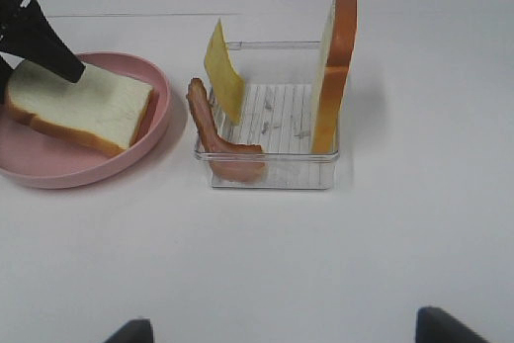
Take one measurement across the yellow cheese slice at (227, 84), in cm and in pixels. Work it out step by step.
Physical span: about 8.9 cm
Edge pixels: (210, 40), (241, 117)
Span in the image = sqrt((241 - 210)^2 + (117 - 40)^2) = 83 px
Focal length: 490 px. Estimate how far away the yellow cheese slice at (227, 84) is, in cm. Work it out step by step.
Distance from the camera = focal length * physical span / span in the image = 490 * 8.9 / 83 = 52.5 cm
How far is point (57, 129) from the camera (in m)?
0.493
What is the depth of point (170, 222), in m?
0.458
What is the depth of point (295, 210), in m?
0.459
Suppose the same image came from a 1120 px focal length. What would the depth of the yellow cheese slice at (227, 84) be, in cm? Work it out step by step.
Distance from the camera = focal length * physical span / span in the image = 1120 * 8.9 / 83 = 120.1 cm
